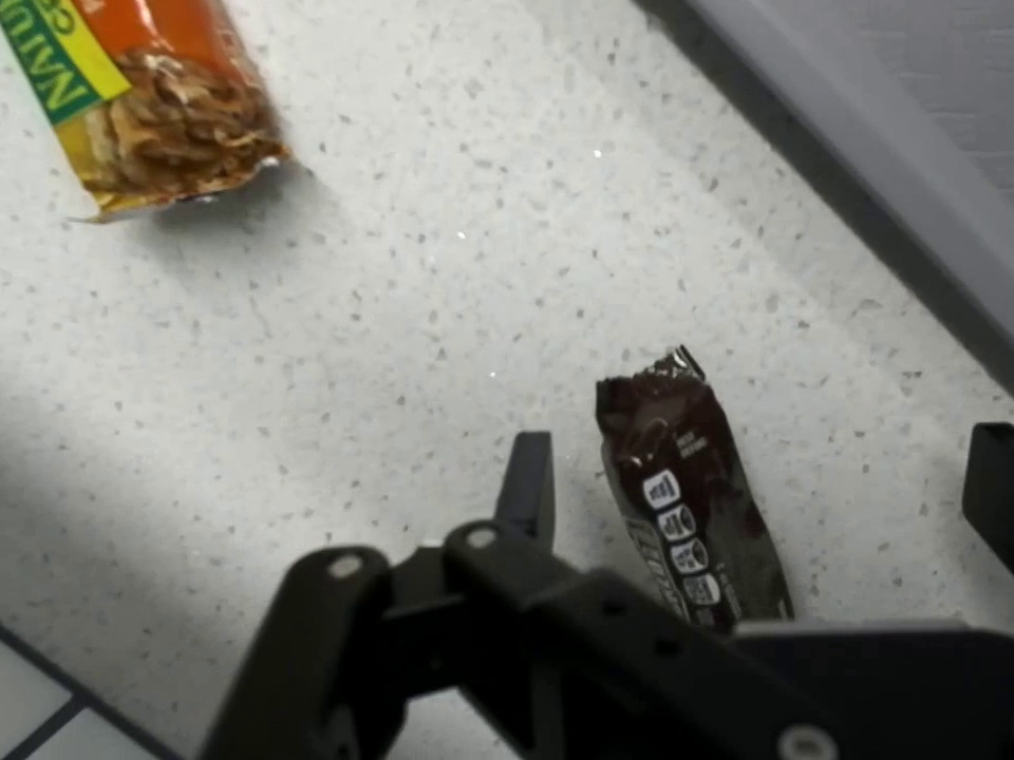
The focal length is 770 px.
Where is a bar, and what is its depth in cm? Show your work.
Location: (697, 508)
Opposite edges: (624, 523), (746, 478)
Size in pixels = √((746 - 624)² + (523 - 478)²) = 130 px
Actual size ≈ 3.0 cm
Distance = focal length · actual size / size in pixels = 770 · 3.0 / 130 = 17.8 cm
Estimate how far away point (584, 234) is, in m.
0.18
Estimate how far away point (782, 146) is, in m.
0.17
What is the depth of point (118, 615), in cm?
23.2
